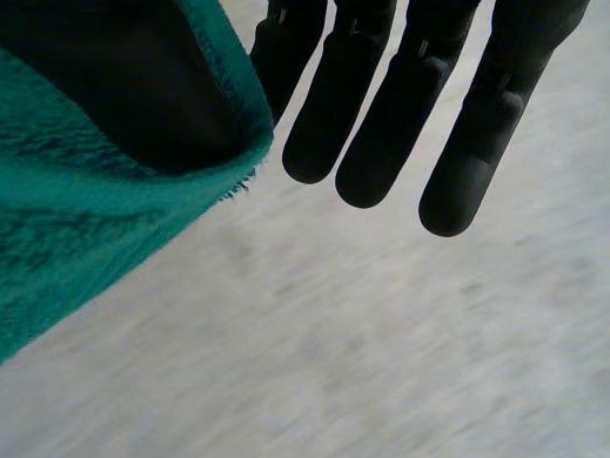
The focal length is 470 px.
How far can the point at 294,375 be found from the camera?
521 mm

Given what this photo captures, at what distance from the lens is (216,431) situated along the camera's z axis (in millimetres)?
479

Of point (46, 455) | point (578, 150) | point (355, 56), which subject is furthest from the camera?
point (578, 150)

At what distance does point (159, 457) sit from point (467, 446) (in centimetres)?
37.2

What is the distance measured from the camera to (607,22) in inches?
33.89

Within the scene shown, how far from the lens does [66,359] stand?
1.451 feet

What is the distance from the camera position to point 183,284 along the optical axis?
496 millimetres

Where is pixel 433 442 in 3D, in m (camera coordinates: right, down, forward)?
(0.156, 0.260, 0.566)

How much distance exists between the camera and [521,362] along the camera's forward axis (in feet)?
2.087

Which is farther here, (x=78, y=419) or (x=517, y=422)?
(x=517, y=422)

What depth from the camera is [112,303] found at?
0.467 metres

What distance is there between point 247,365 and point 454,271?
0.306m

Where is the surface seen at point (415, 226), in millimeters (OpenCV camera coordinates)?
(148, -4, 621)

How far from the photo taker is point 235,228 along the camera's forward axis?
1.737 ft

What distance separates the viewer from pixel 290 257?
1.794ft

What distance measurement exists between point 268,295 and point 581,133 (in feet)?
2.016

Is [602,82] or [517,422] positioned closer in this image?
[517,422]

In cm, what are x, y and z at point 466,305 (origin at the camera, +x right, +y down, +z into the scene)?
(21.7, 10.3, 62.4)

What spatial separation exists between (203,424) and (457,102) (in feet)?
1.828

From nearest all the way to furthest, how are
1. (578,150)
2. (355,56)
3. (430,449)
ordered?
1. (355,56)
2. (430,449)
3. (578,150)

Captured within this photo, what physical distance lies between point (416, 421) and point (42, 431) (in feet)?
1.326

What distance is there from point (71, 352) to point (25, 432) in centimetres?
7.6

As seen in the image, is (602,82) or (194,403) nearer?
(194,403)
